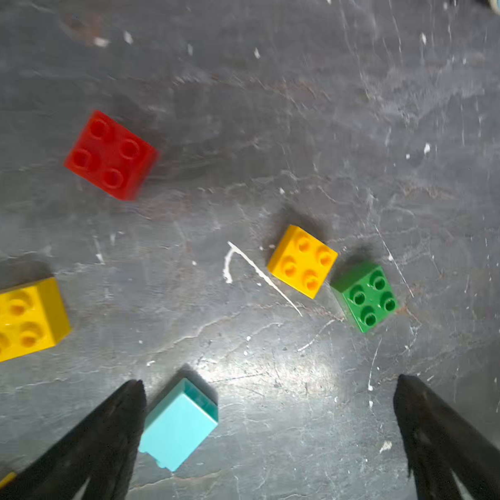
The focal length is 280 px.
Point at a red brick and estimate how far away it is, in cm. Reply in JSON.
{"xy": [110, 153], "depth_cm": 14.2}
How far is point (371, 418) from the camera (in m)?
0.216
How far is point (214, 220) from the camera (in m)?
0.176
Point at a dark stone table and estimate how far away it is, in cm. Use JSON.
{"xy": [478, 195], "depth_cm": 21.6}
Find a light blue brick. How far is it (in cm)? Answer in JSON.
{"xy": [177, 422], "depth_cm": 16.9}
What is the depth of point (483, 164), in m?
0.213
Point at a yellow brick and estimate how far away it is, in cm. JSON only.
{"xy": [17, 320], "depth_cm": 14.2}
